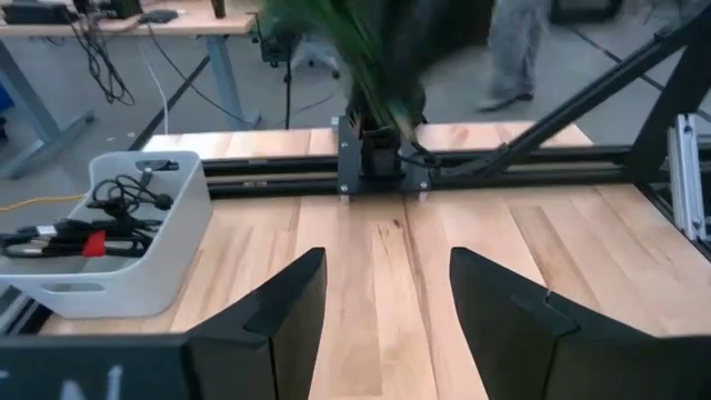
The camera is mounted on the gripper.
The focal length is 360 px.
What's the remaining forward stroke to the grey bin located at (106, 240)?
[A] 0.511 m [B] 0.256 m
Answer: B
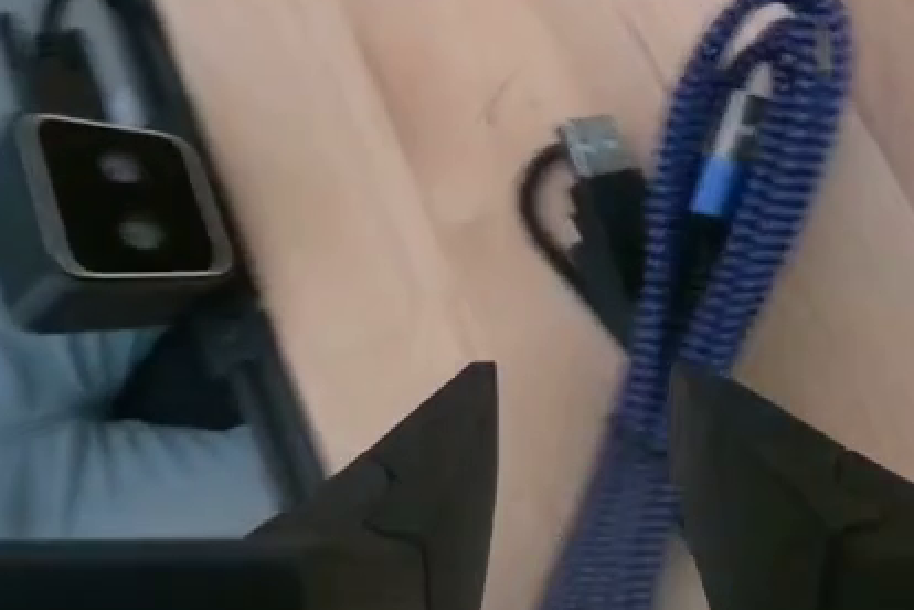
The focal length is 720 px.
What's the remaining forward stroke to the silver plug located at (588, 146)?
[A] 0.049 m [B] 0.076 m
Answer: A
